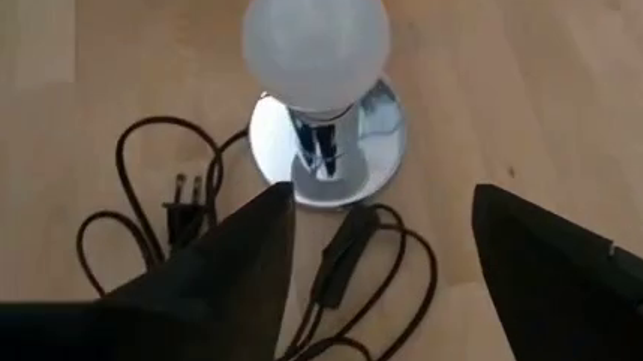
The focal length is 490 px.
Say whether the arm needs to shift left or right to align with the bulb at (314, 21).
Left

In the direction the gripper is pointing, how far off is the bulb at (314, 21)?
Approx. 81 mm

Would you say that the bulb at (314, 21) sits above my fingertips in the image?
Yes

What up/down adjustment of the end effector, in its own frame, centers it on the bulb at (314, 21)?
26 mm up

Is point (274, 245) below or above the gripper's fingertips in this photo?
Below

